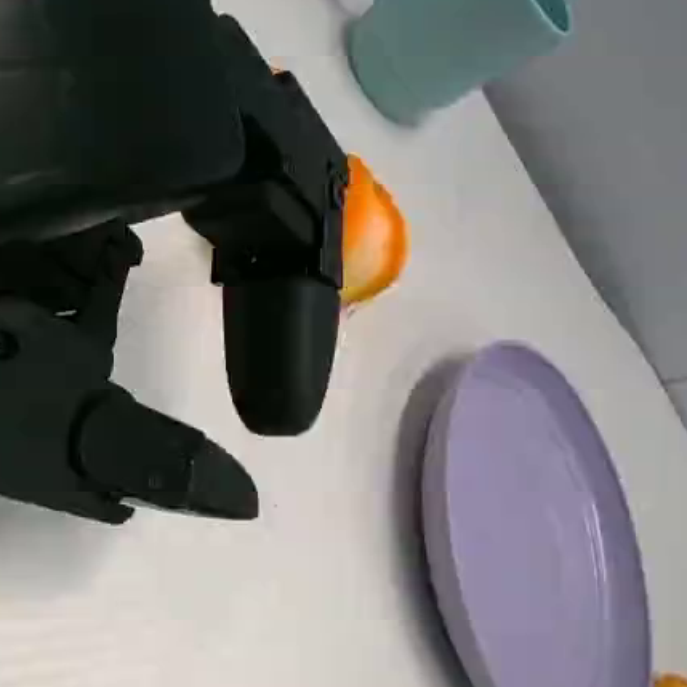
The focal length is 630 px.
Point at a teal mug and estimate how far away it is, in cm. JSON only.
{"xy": [452, 18], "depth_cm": 30.1}
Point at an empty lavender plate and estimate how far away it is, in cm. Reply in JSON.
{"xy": [535, 529], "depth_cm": 32.8}
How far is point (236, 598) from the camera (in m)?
0.198
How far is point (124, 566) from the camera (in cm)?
17.7
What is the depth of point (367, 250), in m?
0.240
